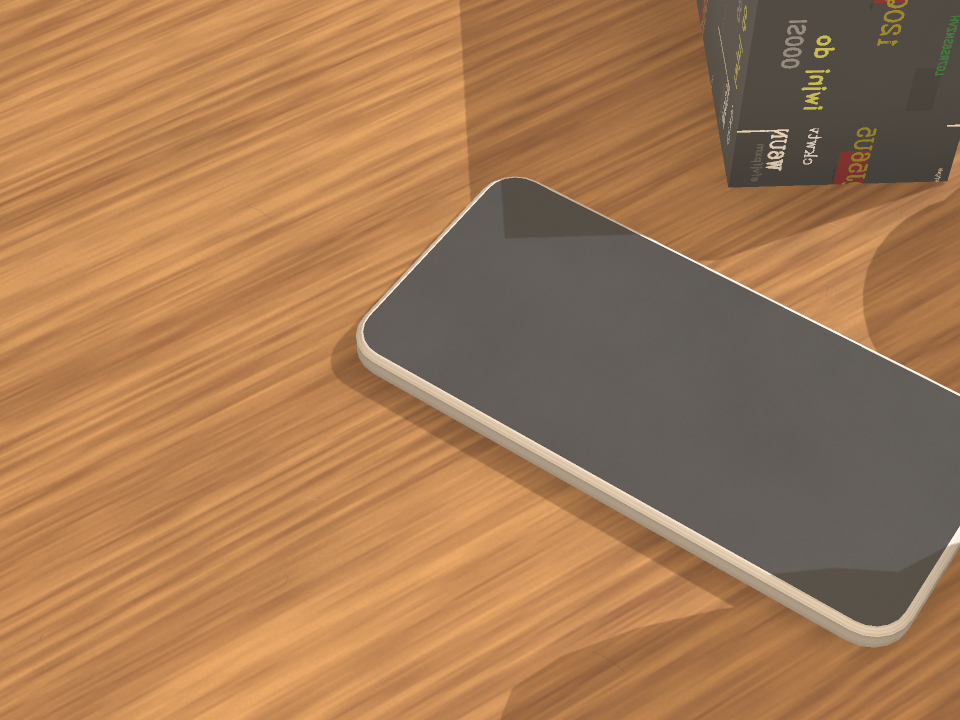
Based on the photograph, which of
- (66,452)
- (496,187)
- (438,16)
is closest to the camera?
(66,452)

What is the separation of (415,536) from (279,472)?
0.129 ft

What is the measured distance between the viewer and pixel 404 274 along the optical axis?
50.5 centimetres

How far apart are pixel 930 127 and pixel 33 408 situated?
0.830 ft

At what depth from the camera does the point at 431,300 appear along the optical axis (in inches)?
19.61

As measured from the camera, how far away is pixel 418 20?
22.69 inches

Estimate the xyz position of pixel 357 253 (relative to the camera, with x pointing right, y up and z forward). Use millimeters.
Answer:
(-34, 29, 519)

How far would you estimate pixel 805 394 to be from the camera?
0.480 meters

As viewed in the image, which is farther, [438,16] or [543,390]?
[438,16]

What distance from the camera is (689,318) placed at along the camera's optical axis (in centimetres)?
49.5

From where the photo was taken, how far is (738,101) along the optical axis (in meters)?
0.512

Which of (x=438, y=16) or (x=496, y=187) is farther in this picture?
(x=438, y=16)

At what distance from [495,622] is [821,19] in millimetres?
176

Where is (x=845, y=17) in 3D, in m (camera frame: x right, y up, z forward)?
(0.094, 0.088, 0.484)

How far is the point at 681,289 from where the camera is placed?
0.501 meters

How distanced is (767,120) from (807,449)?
0.098m

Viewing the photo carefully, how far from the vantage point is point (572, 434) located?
0.472 meters

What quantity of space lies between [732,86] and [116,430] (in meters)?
0.192

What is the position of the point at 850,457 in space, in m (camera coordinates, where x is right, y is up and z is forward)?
(0.092, -0.024, 0.468)

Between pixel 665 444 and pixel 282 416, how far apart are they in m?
0.098

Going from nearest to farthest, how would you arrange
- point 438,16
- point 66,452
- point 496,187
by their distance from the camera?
point 66,452 < point 496,187 < point 438,16

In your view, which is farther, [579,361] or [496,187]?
[496,187]

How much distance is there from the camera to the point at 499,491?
471 mm
